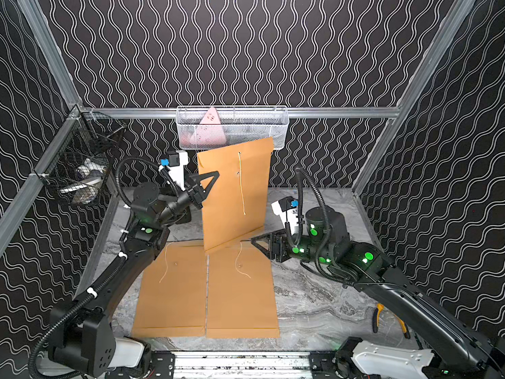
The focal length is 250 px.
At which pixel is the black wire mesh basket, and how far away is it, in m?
(77, 171), 0.850 m
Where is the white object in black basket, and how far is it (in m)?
(89, 174), 0.871 m
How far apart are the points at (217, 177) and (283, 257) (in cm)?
26.3
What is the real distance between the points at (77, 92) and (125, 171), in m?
0.375
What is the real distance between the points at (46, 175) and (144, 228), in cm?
36.2
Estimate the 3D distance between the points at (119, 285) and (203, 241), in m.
0.319
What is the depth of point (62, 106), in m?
0.881
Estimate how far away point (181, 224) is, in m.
1.088
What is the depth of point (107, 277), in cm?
47.5
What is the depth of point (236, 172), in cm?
70.0
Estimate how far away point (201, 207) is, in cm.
62.5
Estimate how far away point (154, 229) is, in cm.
59.5
